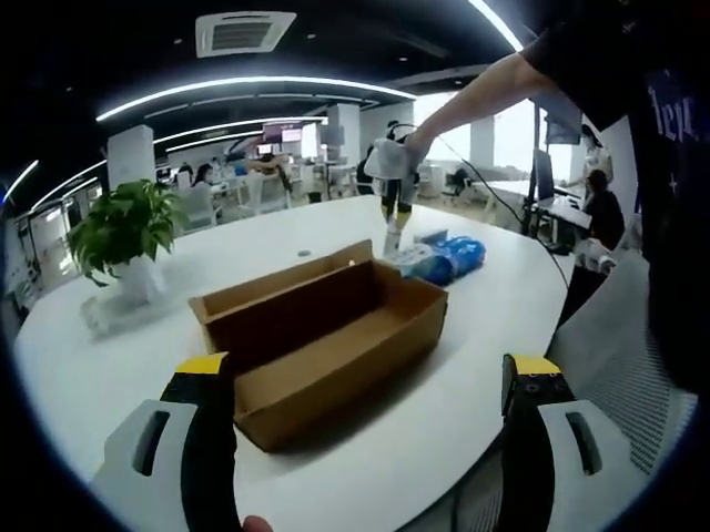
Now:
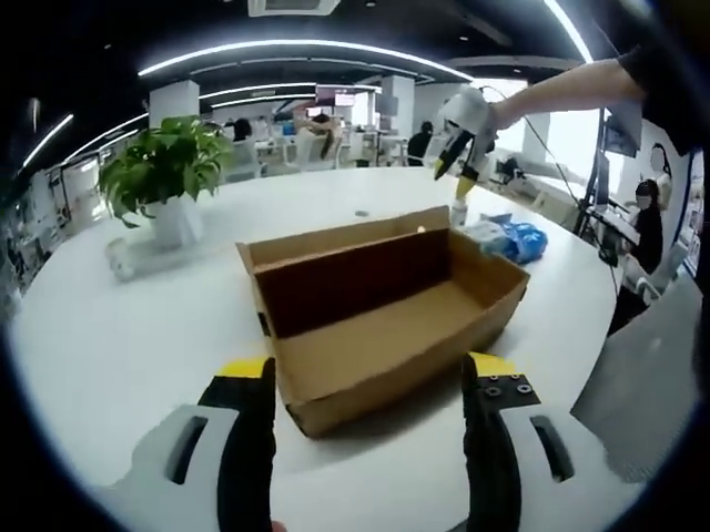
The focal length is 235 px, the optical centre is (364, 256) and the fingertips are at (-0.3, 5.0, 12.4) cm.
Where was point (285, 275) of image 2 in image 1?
[232, 322]
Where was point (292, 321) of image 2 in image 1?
[242, 361]
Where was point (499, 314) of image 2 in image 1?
[422, 329]
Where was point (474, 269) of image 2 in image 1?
[399, 293]
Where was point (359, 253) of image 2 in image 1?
[296, 293]
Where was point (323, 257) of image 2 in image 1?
[264, 301]
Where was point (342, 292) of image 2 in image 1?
[280, 330]
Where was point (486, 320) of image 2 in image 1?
[406, 336]
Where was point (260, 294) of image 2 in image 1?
[211, 341]
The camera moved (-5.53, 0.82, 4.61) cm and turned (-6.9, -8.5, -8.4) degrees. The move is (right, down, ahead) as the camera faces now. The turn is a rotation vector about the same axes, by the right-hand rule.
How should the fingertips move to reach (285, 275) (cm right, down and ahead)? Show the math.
Same point in image 1: (232, 322)
Lens distortion: too large to triangulate
Estimated depth ≈ 24.6 cm
Right of the camera ≈ -8.6 cm
Down from the camera ≈ 2.1 cm
From the fingertips = (right, down, depth) − fingertips = (-8.6, 2.1, 24.6) − (-0.3, 5.0, 12.4) = (-8.3, -2.9, 12.2) cm
Between the fingers? no
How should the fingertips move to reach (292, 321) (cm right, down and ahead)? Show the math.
Same point in image 1: (242, 361)
Lens distortion: too large to triangulate
Estimated depth ≈ 26.8 cm
Right of the camera ≈ -8.8 cm
Down from the camera ≈ 8.0 cm
From the fingertips = (right, down, depth) − fingertips = (-8.8, 8.0, 26.8) − (-0.3, 5.0, 12.4) = (-8.5, 3.0, 14.4) cm
Between the fingers? no
